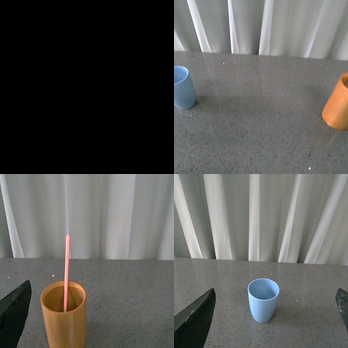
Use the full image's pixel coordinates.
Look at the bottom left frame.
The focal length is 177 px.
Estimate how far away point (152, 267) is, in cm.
59.3
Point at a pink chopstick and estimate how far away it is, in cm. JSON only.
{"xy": [66, 270], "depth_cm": 33.8}
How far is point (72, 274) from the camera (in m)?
0.57
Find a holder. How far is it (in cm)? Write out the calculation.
Pixel: (64, 317)
Opposite edges: (43, 315), (86, 315)
Apparent size = 86 − 43 = 43 px
Physical size ≈ 7.3 cm
Distance = focal length × physical size ÷ apparent size = 177 × 7.3 ÷ 43 = 30.0 cm
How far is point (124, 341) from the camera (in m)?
0.37
